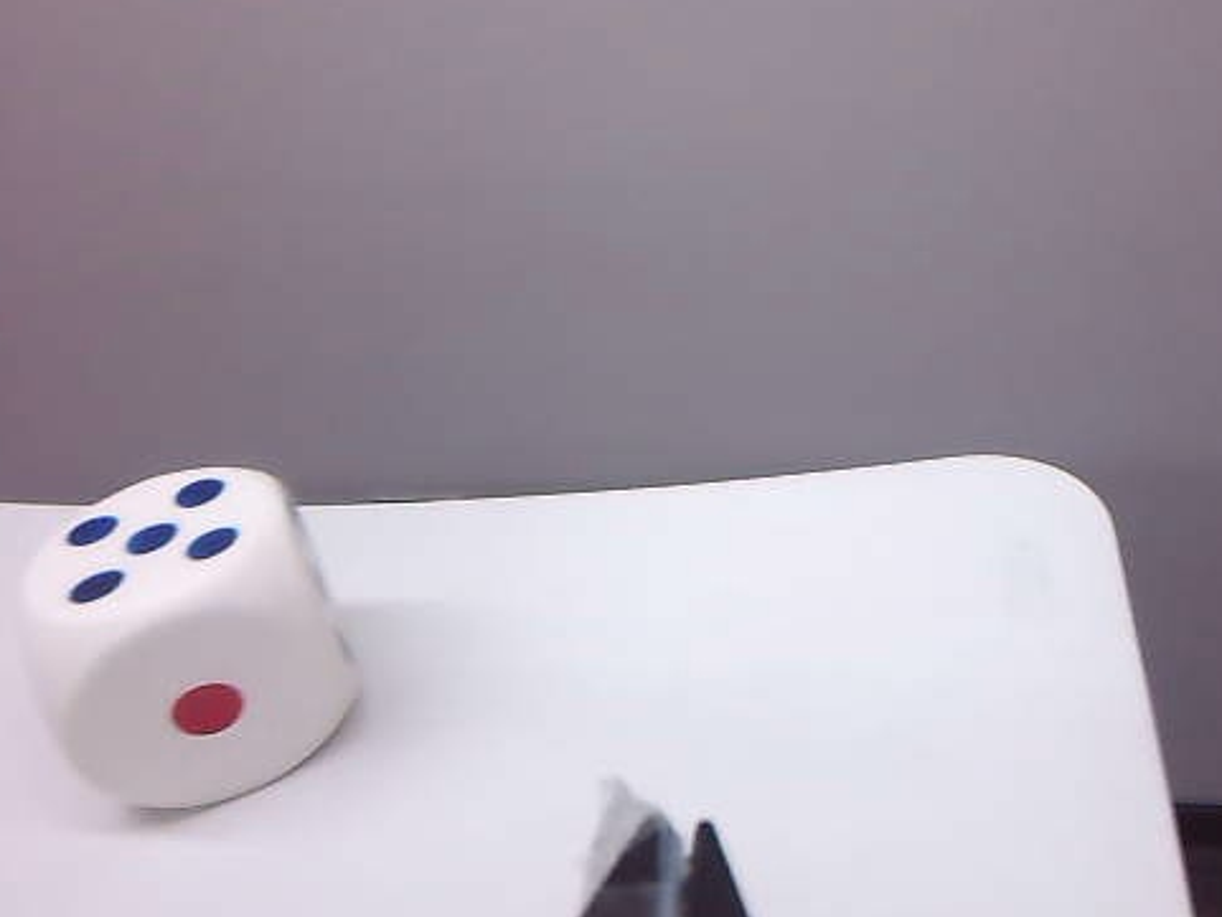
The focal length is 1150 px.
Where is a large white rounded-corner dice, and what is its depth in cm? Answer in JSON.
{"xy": [189, 638], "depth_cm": 34.9}
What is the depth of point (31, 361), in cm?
94.7
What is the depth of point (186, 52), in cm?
78.3
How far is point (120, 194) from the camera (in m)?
0.850
